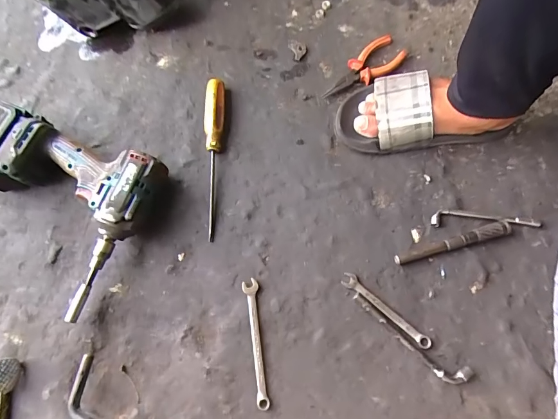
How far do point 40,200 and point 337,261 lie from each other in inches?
17.23

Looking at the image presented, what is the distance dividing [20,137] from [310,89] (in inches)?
16.32

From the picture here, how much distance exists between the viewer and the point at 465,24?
2.037 feet

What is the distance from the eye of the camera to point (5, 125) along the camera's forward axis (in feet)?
1.59

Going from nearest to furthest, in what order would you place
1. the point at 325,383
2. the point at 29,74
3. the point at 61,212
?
the point at 325,383, the point at 61,212, the point at 29,74

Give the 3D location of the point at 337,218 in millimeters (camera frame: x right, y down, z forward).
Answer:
(84, 13, 529)

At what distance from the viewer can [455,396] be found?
1.514 ft

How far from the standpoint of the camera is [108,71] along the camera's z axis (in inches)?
23.12

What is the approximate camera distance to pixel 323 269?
505 mm

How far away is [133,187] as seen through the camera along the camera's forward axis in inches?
18.75

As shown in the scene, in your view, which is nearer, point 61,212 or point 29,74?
point 61,212

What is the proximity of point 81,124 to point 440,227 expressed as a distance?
1.842 feet

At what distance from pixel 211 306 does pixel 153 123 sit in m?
0.29

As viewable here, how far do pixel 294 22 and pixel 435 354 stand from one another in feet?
1.87

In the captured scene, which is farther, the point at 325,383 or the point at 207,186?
the point at 207,186

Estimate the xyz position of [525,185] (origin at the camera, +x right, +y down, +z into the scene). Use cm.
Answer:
(37.0, -3.6, 55.1)

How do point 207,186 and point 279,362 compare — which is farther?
point 207,186

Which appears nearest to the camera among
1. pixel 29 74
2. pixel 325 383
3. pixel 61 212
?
pixel 325 383

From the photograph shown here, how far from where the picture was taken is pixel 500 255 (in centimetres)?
51.8

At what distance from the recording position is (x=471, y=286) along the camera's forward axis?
1.655ft

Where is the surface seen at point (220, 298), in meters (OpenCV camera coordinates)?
(-0.079, 0.119, 0.492)

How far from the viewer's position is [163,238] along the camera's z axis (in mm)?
515

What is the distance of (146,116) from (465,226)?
505 mm
